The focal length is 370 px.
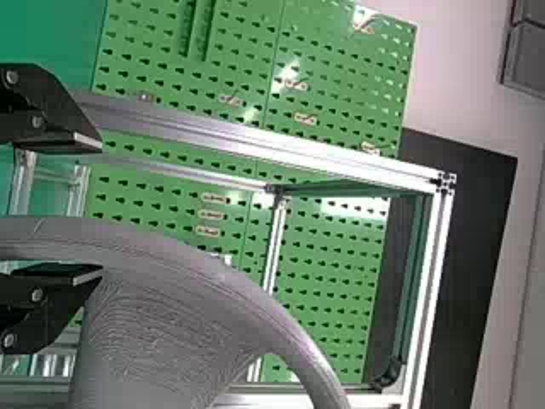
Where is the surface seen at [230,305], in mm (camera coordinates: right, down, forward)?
(-17, 42, 152)

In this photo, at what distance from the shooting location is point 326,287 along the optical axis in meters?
1.224

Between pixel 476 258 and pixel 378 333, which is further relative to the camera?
pixel 476 258

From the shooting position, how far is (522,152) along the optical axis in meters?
1.652

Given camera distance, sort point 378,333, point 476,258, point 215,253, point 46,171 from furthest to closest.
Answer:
point 476,258
point 378,333
point 215,253
point 46,171

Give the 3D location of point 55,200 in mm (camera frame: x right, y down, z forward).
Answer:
(-490, -9, 797)

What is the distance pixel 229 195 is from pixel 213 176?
0.479m

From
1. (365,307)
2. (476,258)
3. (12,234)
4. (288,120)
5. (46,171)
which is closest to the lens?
(12,234)

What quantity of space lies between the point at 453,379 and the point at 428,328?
4.814ft

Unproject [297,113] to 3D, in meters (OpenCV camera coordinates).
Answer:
(0.077, -0.289, 1.176)

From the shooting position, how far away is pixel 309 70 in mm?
1187

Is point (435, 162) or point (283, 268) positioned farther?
point (435, 162)

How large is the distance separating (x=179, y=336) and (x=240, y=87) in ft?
3.396

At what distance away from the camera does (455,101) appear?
153.0 centimetres

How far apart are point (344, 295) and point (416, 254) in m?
0.969

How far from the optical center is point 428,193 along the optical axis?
0.318 meters

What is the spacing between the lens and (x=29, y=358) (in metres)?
0.805

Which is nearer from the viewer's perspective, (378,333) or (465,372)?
(378,333)

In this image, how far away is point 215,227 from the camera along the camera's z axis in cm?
109.7

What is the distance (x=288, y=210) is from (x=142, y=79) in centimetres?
58.6

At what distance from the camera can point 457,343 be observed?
151.2 cm

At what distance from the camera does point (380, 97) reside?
1279 millimetres

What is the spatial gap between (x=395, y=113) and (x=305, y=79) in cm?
35.1
